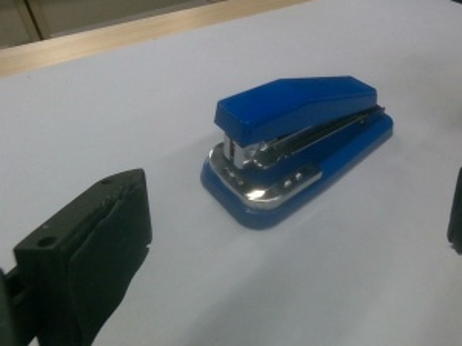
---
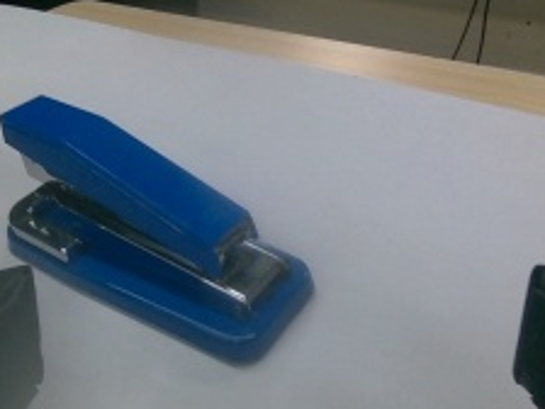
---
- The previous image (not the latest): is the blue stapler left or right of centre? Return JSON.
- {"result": "right"}
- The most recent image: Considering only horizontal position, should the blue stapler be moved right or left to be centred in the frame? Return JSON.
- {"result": "right"}
